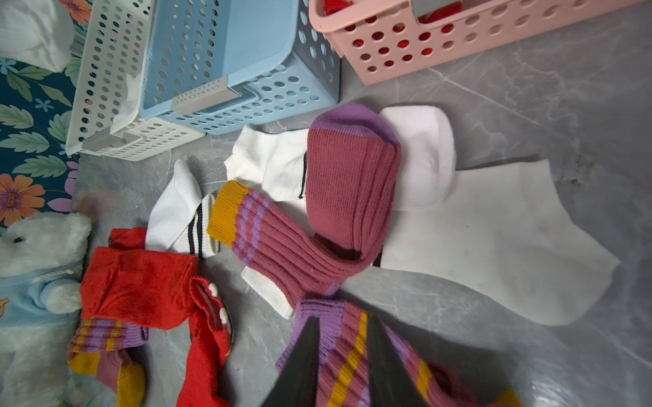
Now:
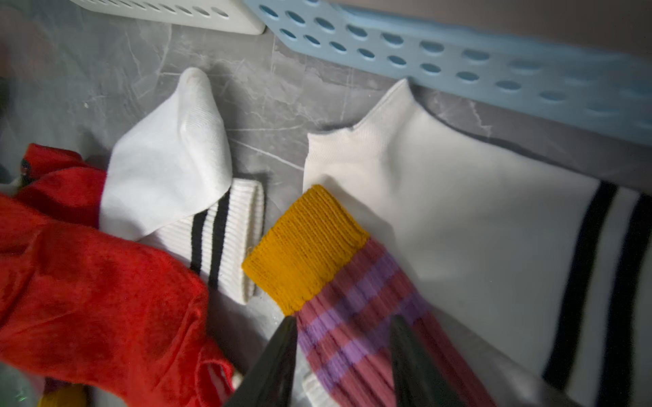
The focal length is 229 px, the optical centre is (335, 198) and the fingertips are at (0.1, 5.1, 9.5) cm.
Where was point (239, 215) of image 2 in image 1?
[206, 214]
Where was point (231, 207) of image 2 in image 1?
[203, 213]
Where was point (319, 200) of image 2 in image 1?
[230, 185]
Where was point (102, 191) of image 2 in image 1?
[145, 234]
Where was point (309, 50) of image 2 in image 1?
[219, 131]
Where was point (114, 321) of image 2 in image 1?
[155, 294]
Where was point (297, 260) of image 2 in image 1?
[225, 213]
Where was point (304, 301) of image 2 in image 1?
[235, 233]
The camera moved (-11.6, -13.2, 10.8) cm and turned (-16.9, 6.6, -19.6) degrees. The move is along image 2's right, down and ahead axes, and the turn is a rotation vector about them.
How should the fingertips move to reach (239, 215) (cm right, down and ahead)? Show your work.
In image 1: (206, 214)
Lens distortion: small
Without the rotation = (206, 214) rotated by (16.9, -6.6, 19.6) degrees = (175, 89)
Parallax in y = 89 − 215 = -126 px
Pixels from centre = 89 − 198 = -109 px
Depth = (focal length × move down − pixels from centre × move ahead) / parallax = (229 × (-13.2) − (-109) × 10.8) / (-126) = (-3022.8 − (-1177.2)) / (-126) = -1845.6 / (-126) = 14.6 cm
Right of the camera = (x − centre x) × depth / focal length = (239 − 335) × 14.6 / 229 = -6.1 cm
Down from the camera = (y − centre y) × depth / focal length = (215 − 198) × 14.6 / 229 = 1.1 cm
From the fingertips = (right, down, depth) − fingertips = (-6.1, 1.1, 14.6) − (0.1, 5.1, 9.5) = (-6.2, -4.0, 5.1) cm
Would closing now pinch that exact spot? no
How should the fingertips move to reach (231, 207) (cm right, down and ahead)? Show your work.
In image 1: (203, 213)
Lens distortion: small
Without the rotation = (203, 213) rotated by (16.9, -6.6, 19.6) degrees = (172, 87)
Parallax in y = 87 − 207 = -120 px
Pixels from centre = 87 − 198 = -111 px
Depth = (focal length × move down − pixels from centre × move ahead) / parallax = (229 × (-13.2) − (-111) × 10.8) / (-120) = (-3022.8 − (-1198.8)) / (-120) = -1824 / (-120) = 15.2 cm
Right of the camera = (x − centre x) × depth / focal length = (231 − 335) × 15.2 / 229 = -6.9 cm
Down from the camera = (y − centre y) × depth / focal length = (207 − 198) × 15.2 / 229 = 0.6 cm
From the fingertips = (right, down, depth) − fingertips = (-6.9, 0.6, 15.2) − (0.1, 5.1, 9.5) = (-7.0, -4.5, 5.7) cm
Would closing now pinch that exact spot? no
